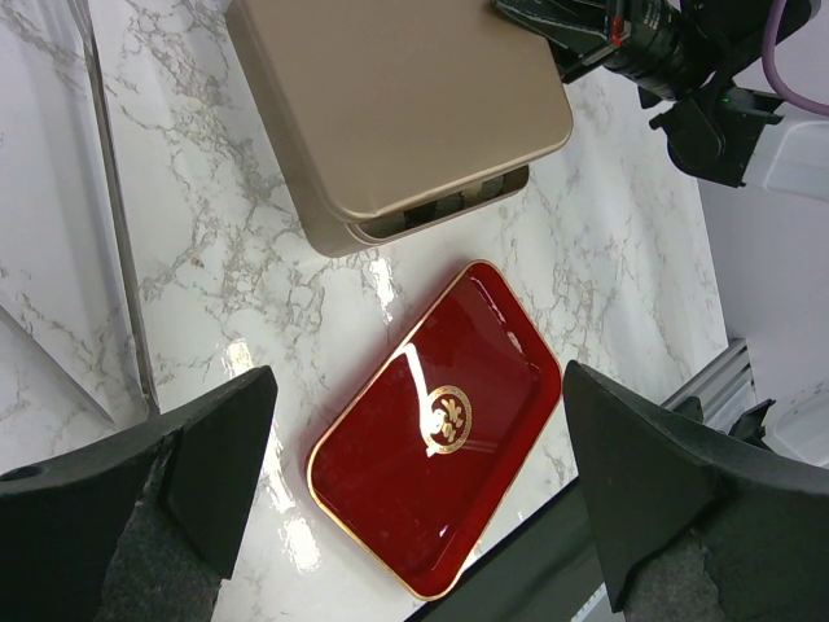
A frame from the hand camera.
In the real world, the longest dimension of the lid at (412, 469) is about 23.5 cm.
In this photo, of the lid at (412, 469) and the tan box, the more distant one is the lid.
